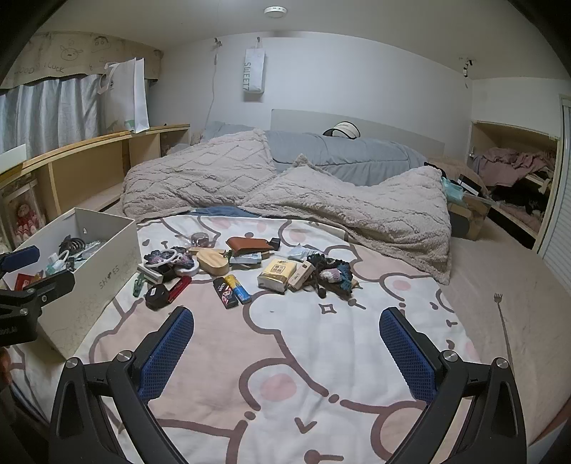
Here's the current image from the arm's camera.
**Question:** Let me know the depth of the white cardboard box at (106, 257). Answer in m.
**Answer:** 0.306 meters

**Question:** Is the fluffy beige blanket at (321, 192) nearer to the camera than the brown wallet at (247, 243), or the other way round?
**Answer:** the brown wallet

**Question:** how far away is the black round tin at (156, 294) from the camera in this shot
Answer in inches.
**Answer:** 13.6 inches

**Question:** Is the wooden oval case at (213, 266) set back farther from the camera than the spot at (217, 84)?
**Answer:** nope

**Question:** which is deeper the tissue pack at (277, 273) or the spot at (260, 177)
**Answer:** the spot at (260, 177)

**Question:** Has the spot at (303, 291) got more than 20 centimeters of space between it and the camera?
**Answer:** yep

